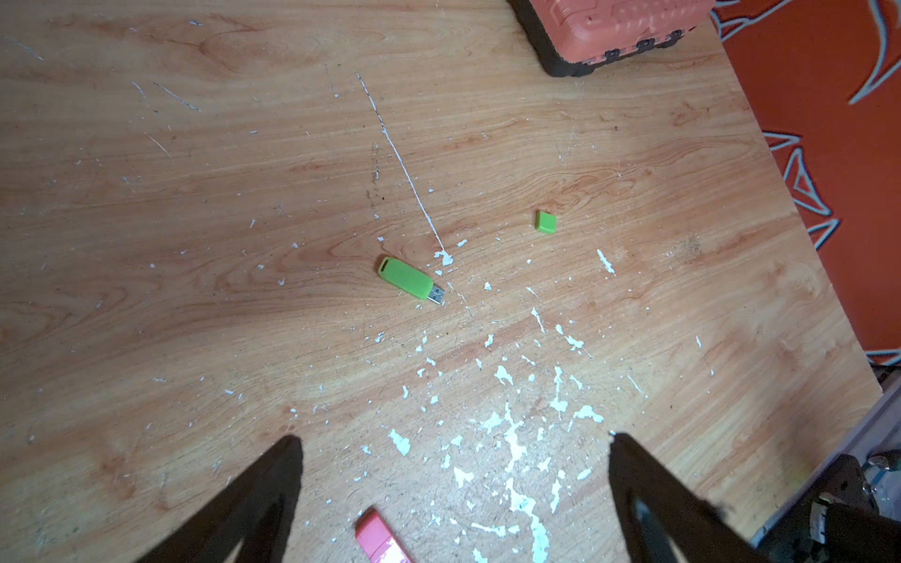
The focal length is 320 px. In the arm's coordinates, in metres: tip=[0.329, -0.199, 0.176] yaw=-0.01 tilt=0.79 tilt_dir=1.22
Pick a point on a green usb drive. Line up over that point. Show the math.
Green usb drive: at (395, 272)
Where the gripper would land: (389, 398)
Gap right in the image ≈ -0.001 m
Gap up in the image ≈ 0.089 m
Image right, in the arm's axes = (cos(yaw), sin(yaw)) = (cos(-0.01), sin(-0.01)) = (1.000, -0.010)
Image up, in the arm's axes = (-sin(yaw), cos(yaw)) = (0.010, 1.000)
Move = gap right × image right + gap up × image up = -0.001 × (1.000, -0.010) + 0.089 × (0.010, 1.000) = (0.000, 0.089) m
Target = tip + move = (0.329, -0.199) + (0.000, 0.089) = (0.329, -0.110) m
Distance to move = √(0.000² + 0.089²) = 0.089 m
Lined up to begin with (within 0.02 m)? 0.089 ≥ 0.02, so no
